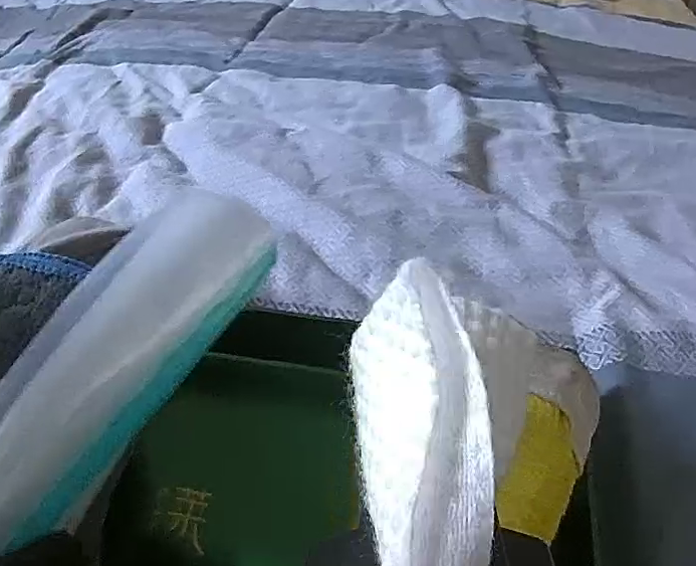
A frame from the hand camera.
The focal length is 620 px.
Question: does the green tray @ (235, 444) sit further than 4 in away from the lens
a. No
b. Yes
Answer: b

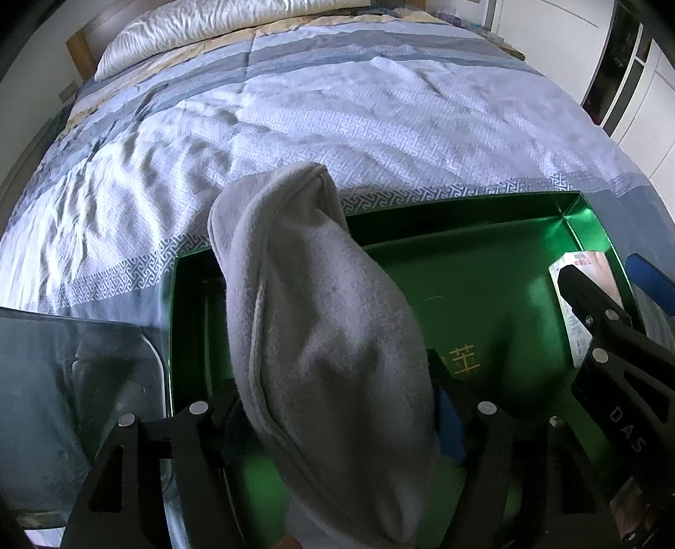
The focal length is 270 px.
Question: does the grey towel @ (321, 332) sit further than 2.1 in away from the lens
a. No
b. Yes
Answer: b

